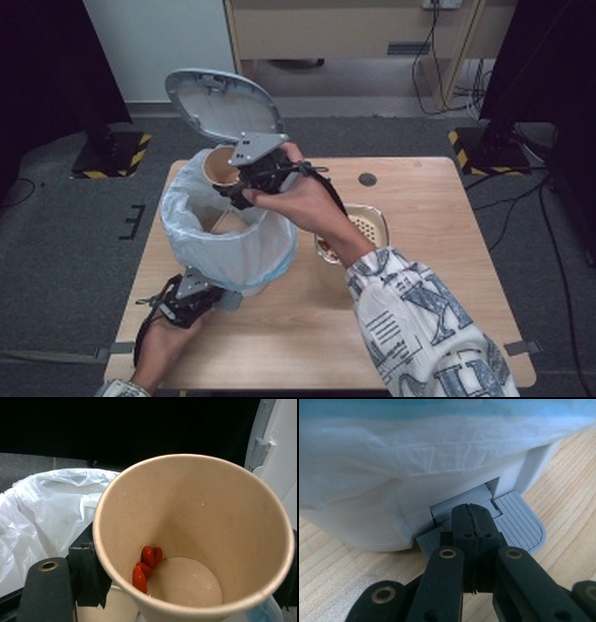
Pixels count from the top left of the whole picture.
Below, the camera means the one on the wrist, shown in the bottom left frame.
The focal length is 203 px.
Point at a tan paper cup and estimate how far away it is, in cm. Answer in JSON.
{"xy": [193, 514], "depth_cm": 12.7}
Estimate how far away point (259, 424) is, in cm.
17.8
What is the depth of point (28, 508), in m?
0.146
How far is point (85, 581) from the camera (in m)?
0.072
